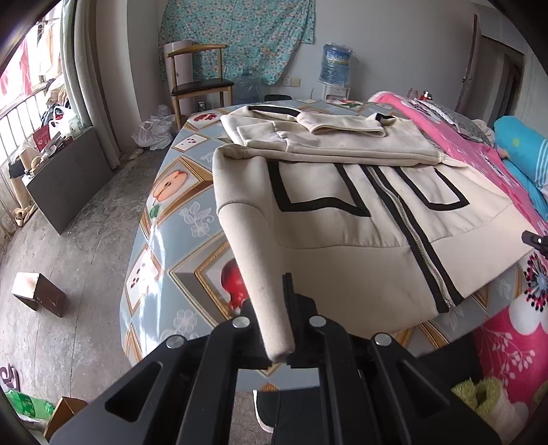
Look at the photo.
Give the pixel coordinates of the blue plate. not in the image
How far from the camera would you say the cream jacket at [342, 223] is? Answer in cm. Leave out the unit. 21.7
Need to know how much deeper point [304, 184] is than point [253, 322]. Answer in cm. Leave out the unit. 18.3
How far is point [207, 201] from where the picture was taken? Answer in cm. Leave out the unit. 25.9
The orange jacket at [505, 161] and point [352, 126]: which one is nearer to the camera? not in view
